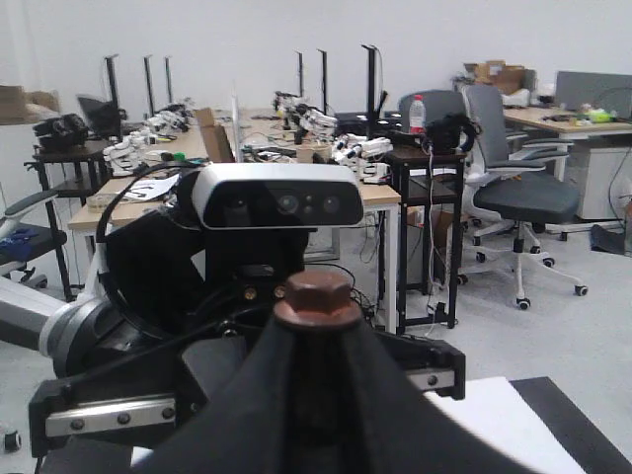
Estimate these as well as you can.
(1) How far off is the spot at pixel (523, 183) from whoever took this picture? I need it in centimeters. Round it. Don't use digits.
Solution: Two hundred sixty-five centimetres
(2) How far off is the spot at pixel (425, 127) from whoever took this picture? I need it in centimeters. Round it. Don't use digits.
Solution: Two hundred three centimetres
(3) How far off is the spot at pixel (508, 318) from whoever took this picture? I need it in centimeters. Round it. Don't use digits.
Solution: Two hundred twenty-six centimetres
